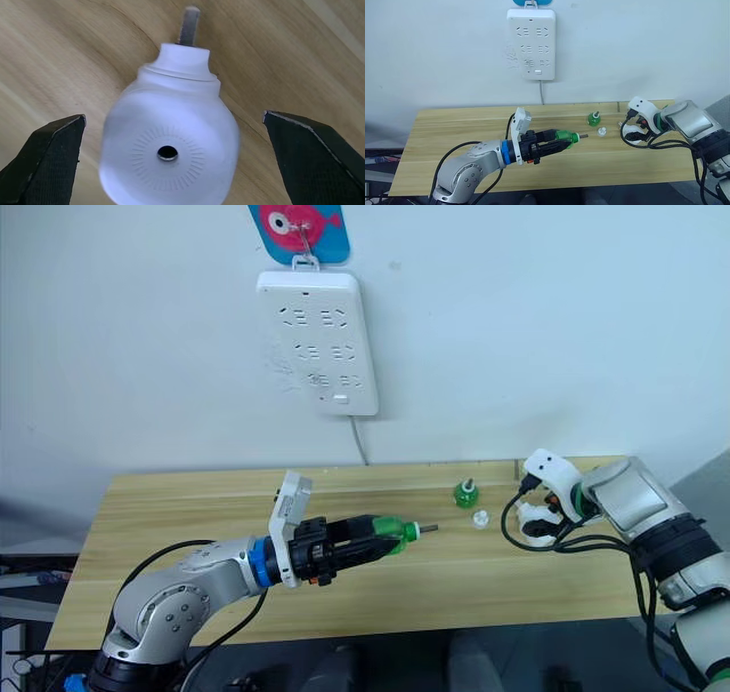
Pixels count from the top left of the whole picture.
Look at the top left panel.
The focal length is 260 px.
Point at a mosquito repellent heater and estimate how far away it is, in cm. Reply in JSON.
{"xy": [170, 158], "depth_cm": 9.5}
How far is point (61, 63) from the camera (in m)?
0.131
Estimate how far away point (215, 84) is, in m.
0.095
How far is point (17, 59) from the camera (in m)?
0.130
